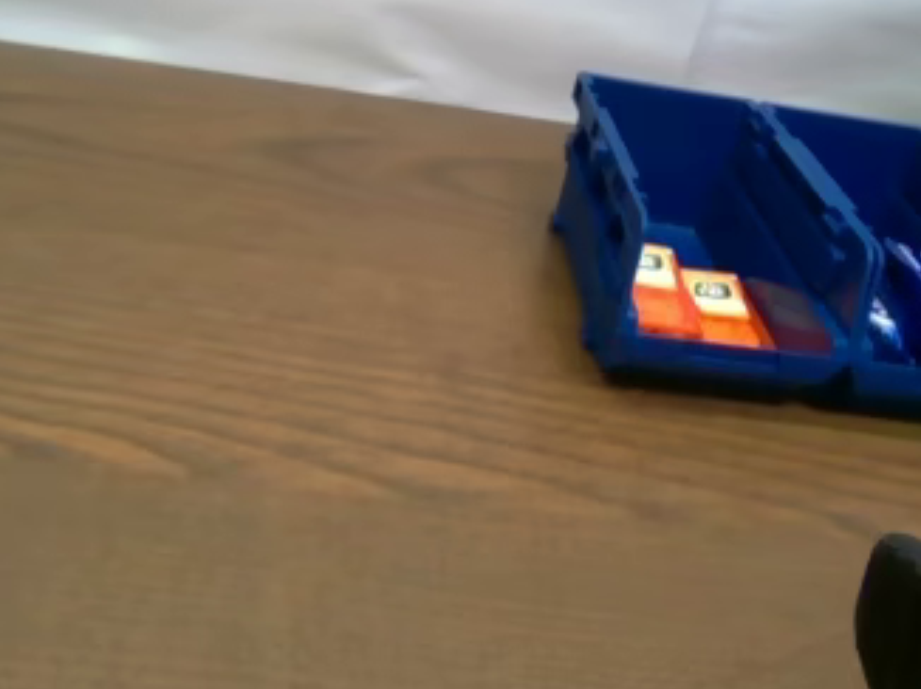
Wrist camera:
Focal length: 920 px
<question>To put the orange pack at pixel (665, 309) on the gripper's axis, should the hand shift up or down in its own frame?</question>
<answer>It's down in the gripper's frame.</answer>
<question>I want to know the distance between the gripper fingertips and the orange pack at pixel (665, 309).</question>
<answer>My estimate: 0.315 m.</answer>
